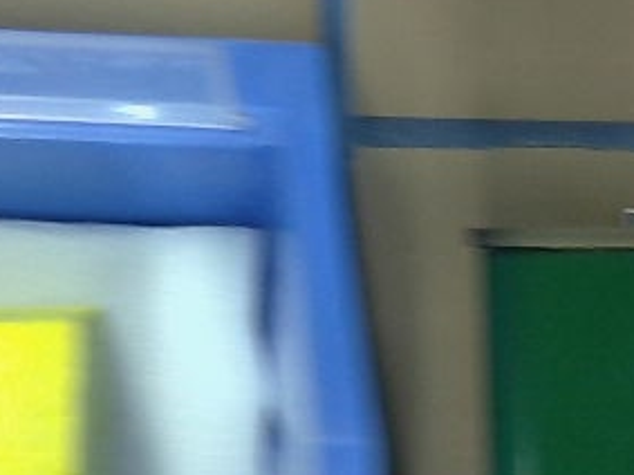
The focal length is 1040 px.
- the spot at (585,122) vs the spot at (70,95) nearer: spot at (70,95)
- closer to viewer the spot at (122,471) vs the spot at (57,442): spot at (57,442)
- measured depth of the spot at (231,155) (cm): 26.5
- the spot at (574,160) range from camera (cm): 33.9
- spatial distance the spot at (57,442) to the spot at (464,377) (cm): 13.8
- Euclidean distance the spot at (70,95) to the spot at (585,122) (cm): 16.9
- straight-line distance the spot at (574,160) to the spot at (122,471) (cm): 17.2
